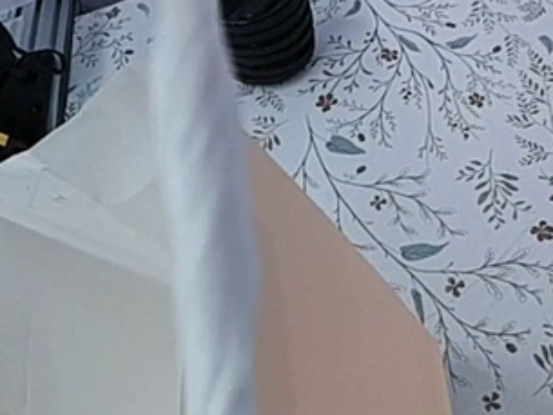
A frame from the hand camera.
The surface at (426, 261) appears at a camera distance of forty-three centimetres.
Of the surface at (78, 24) and the surface at (323, 24), the one farther from the camera is the surface at (78, 24).
The range from the camera to the surface at (359, 106) is fifty-one centimetres.
Between the surface at (78, 24) and the surface at (359, 106), the distance is thirty-five centimetres.
The surface at (323, 2) lies at a distance from the surface at (528, 174) of about twenty-seven centimetres.
The surface at (519, 318) and the surface at (426, 261) sit about eight centimetres from each other.
In this image, the depth of the surface at (519, 318) is roughly thirty-nine centimetres.
Of the surface at (528, 174) and the surface at (323, 2), the one sitting further away is the surface at (323, 2).
